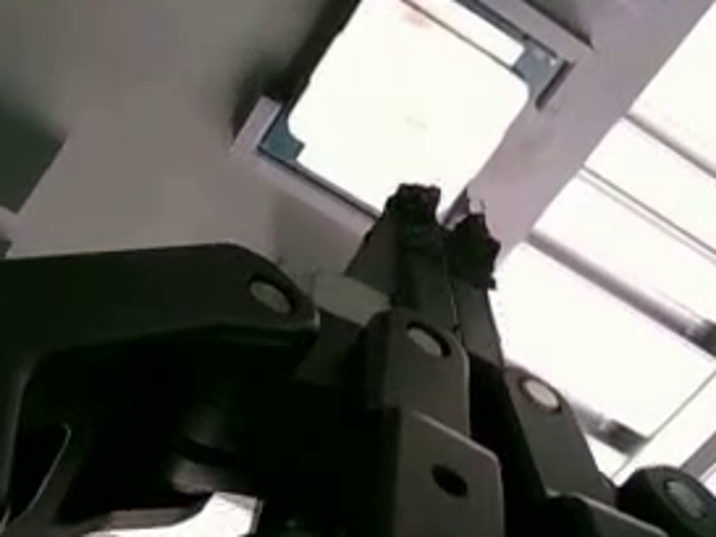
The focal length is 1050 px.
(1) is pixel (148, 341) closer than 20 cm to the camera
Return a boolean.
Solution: True
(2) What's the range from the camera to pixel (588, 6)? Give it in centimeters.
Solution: ~23.6 cm.
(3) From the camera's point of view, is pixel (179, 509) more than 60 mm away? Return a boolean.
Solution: True
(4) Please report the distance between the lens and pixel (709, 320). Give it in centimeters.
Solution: ~28.6 cm.
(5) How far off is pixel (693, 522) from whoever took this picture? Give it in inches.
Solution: ~4.4 in.
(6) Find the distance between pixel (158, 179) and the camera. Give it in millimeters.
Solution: ~258 mm.
